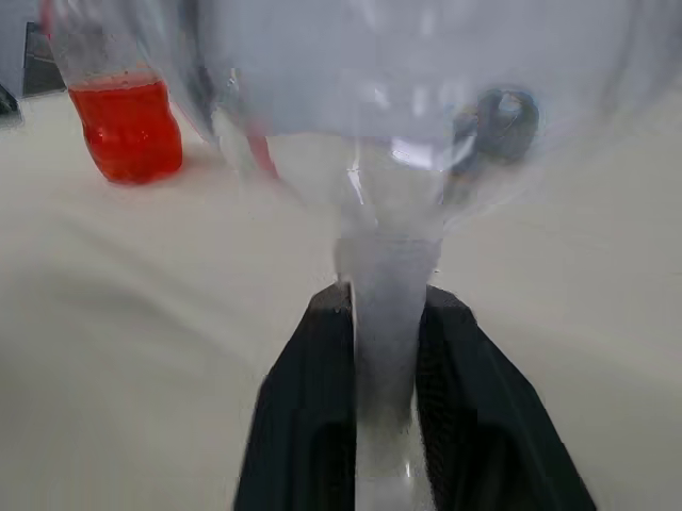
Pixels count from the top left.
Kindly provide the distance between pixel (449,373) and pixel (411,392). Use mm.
14 mm
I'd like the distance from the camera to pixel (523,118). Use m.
0.09 m
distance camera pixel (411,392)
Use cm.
8 cm
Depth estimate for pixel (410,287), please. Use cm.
7 cm
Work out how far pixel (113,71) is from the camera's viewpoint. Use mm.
286 mm
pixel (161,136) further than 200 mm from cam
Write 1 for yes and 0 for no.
1
